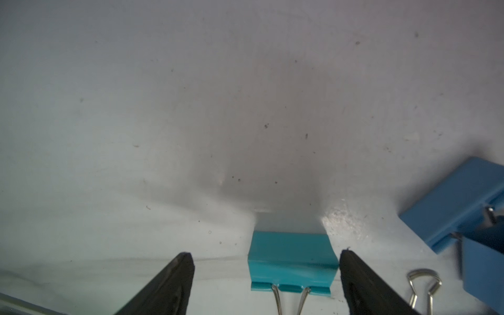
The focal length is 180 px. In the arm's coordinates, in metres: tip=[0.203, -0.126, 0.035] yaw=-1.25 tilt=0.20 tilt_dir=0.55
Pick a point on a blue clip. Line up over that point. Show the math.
Blue clip: at (293, 260)
Where the gripper would land: (262, 230)
Gap right in the picture ≈ 0.018 m
Gap up in the picture ≈ -0.005 m
Picture right, in the arm's axes = (cos(yaw), sin(yaw)) = (cos(-1.25), sin(-1.25)) = (0.315, -0.949)
Picture up, in the arm's axes = (-sin(yaw), cos(yaw)) = (0.949, 0.315)
Move = gap right * picture right + gap up * picture up = 0.018 * (0.315, -0.949) + (-0.005) * (0.949, 0.315) = (0.001, -0.019) m
Goal = tip + move = (0.203, -0.126) + (0.001, -0.019) = (0.204, -0.145) m
Length of the move = sqrt(0.001^2 + (-0.019)^2) = 0.019 m
Lined up already (within 0.02 m)? 0.019 < 0.02, so yes
